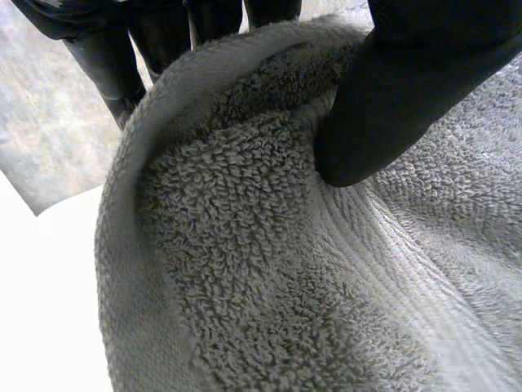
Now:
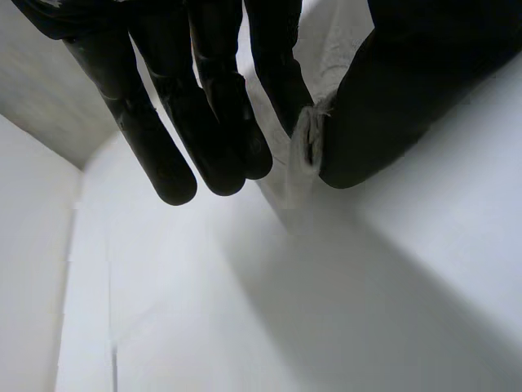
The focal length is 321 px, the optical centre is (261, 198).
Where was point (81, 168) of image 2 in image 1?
[37, 215]
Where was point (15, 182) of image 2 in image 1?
out of view
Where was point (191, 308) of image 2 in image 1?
out of view
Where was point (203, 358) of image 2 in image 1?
out of view
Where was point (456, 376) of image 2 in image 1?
out of view
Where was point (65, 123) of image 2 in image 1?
[41, 162]
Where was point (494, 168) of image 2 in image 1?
out of view
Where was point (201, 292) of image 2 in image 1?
out of view
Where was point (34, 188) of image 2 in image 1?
out of view
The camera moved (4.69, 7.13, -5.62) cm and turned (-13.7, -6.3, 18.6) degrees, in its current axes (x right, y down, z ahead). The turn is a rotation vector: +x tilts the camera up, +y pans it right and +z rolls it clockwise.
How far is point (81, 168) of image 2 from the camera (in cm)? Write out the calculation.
Match in image 1: (37, 215)
Lens distortion: small
With the camera's turn undone = (37, 215) rotated by (13.7, 6.3, -18.6) degrees = (91, 201)
Disparity in y = 201 − 168 = 33 px
Pixels from centre = 201 − 198 = 3 px
Depth = (focal length × move down − pixels from centre × move ahead) ÷ disparity = (321 × 7.13 − 3 × (-5.62)) ÷ 33 = (2288.73 − (-16.86)) ÷ 33 = 2305.59 ÷ 33 = 69.9 cm
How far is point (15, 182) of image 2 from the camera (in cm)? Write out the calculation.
Match in image 1: out of view, so can't triangulate
Depth ≈ 50.0 cm
